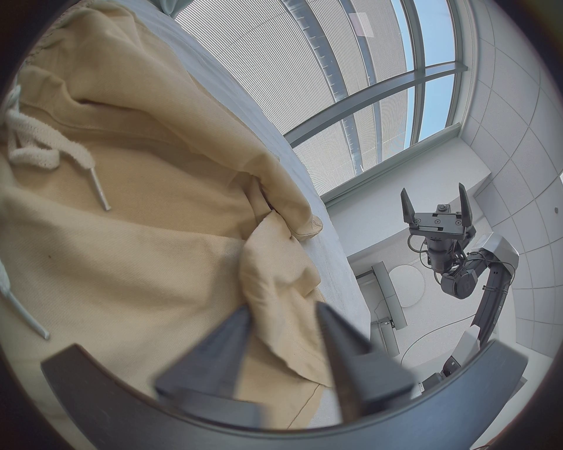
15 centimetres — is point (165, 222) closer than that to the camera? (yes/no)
Yes
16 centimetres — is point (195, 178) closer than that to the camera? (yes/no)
Yes
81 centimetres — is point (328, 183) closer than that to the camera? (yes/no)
No
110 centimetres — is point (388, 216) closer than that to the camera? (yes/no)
No
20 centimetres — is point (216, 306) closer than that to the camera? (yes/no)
Yes
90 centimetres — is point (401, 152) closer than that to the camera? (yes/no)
No
